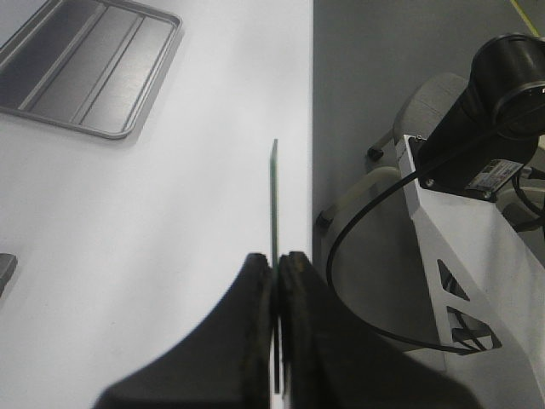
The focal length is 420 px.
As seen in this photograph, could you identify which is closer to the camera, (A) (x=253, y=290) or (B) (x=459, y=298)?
(A) (x=253, y=290)

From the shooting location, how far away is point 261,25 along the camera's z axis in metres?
0.60

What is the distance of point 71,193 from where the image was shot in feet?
1.11

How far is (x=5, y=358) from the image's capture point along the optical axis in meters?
0.26

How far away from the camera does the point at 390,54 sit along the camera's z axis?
2.17 meters

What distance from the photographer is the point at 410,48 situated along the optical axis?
2.28m

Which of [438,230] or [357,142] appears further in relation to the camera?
[357,142]

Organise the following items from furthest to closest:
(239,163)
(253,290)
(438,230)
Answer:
(438,230)
(239,163)
(253,290)

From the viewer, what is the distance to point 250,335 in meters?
0.08

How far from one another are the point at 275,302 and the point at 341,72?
6.342 feet

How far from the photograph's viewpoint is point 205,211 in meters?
0.36

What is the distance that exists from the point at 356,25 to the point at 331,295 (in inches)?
94.64

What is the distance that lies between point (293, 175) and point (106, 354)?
231mm

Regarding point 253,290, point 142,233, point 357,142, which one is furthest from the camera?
point 357,142

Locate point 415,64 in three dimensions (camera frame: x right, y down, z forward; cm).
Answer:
(73.5, -62.8, 217.6)

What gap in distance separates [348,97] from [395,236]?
2.276 feet

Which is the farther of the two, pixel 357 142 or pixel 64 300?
pixel 357 142

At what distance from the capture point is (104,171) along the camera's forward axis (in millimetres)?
362

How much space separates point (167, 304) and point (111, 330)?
0.04 meters

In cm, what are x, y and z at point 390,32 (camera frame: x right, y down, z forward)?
(65.1, -84.8, 233.4)

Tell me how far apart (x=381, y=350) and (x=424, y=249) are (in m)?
0.44

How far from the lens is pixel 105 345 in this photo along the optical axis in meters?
0.28

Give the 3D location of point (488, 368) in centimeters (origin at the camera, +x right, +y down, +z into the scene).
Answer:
(24.7, 21.0, 48.4)
